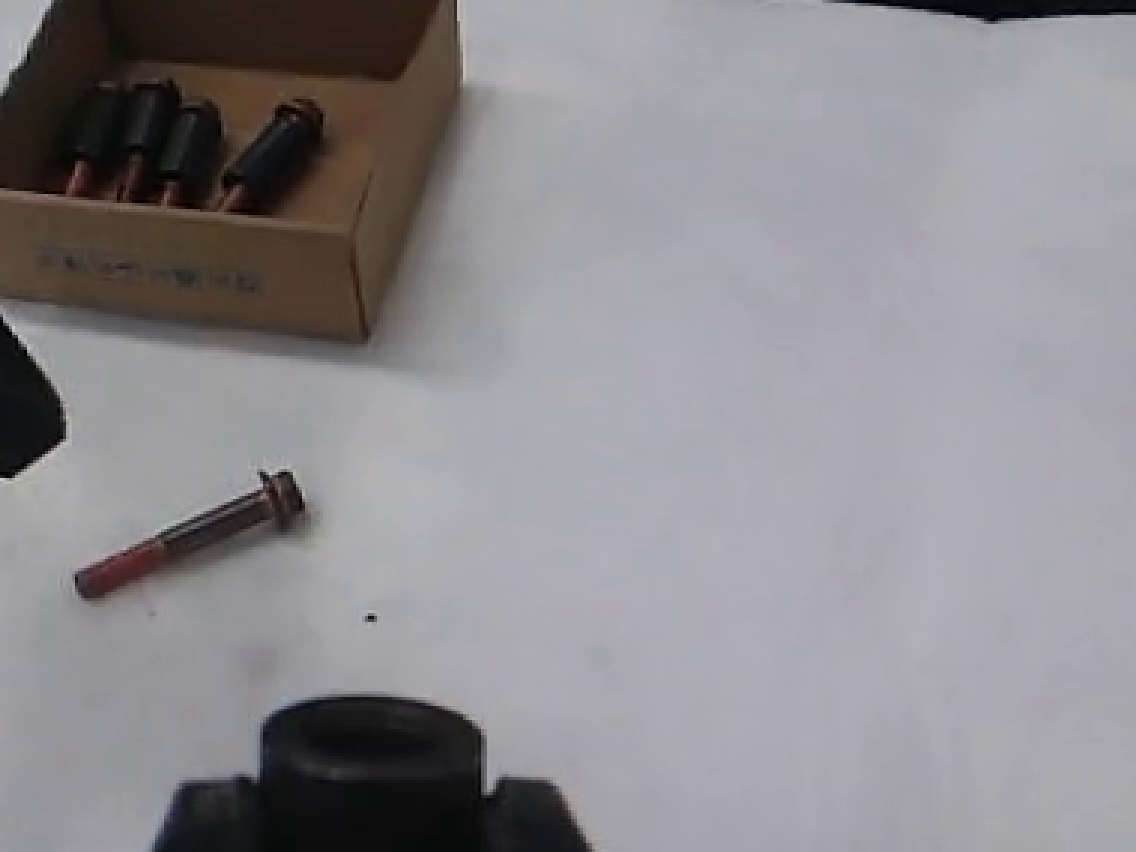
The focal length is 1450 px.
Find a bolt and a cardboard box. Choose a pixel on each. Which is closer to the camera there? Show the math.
Bolt: at (279, 500), depth ≈ 44.3 cm
Cardboard box: at (255, 34), depth ≈ 58.1 cm
Comparison: 44.3 < 58.1
Closer: bolt
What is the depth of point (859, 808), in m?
0.379
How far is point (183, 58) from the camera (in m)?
0.595
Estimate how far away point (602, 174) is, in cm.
52.4
